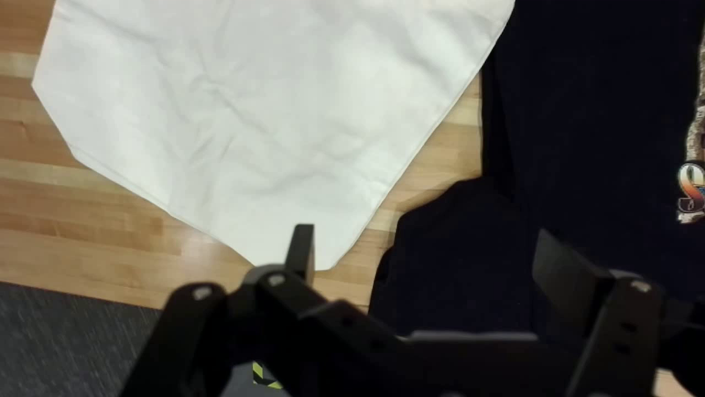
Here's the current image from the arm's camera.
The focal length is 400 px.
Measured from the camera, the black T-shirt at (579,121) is 37.3 centimeters away.
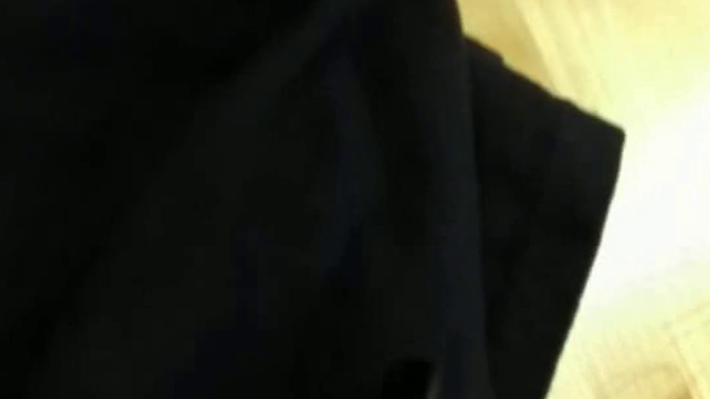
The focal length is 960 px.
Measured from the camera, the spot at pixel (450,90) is 18.7 centimeters away.
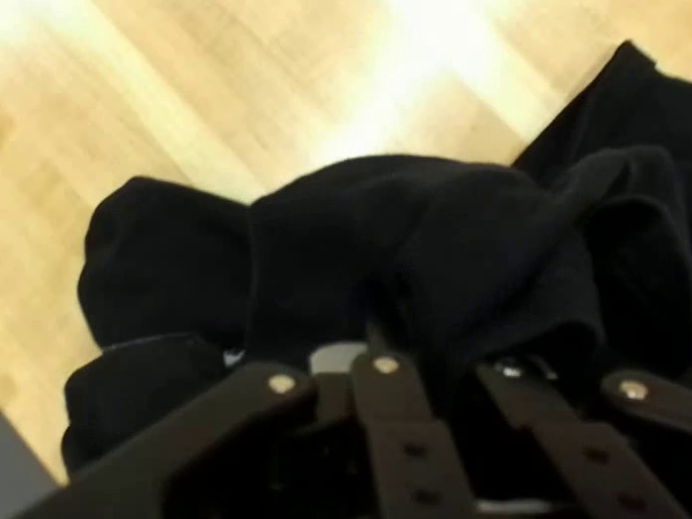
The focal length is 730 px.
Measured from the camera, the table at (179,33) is 37.6 centimeters away.
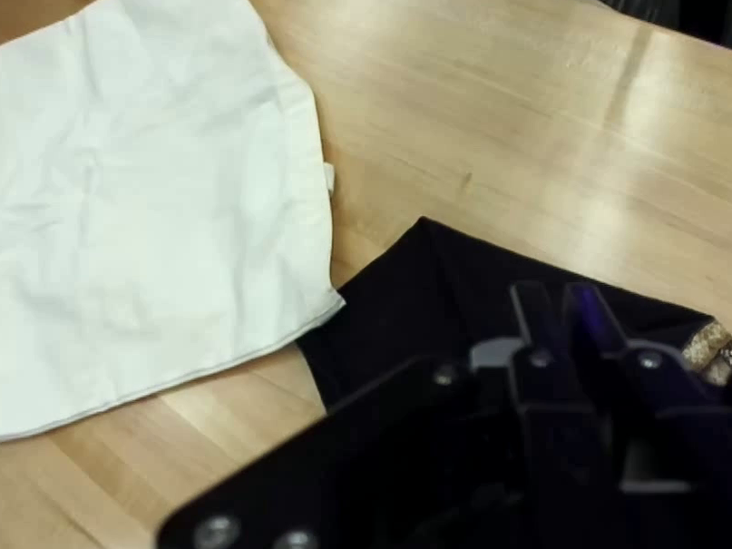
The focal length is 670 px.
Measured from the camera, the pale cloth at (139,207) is 59.3 centimeters away.
